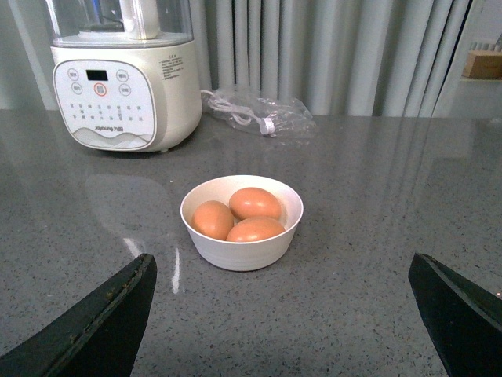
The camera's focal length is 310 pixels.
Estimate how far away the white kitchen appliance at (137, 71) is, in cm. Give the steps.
Physical size ≈ 21.1 cm
Opposite edges: (53, 80), (196, 66)
Apparent size = √((196 - 53)² + (80 - 66)²) = 144 px
Distance from the camera = focal length × physical size / apparent size = 310 × 21.1 / 144 = 45.4 cm
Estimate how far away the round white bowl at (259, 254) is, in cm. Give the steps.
Physical size ≈ 10.8 cm
Opposite edges: (184, 223), (297, 223)
Apparent size = 297 - 184 = 113 px
Distance from the camera = focal length × physical size / apparent size = 310 × 10.8 / 113 = 29.6 cm
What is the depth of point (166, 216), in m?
0.365
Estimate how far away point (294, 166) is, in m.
0.484
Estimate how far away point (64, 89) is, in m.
0.443
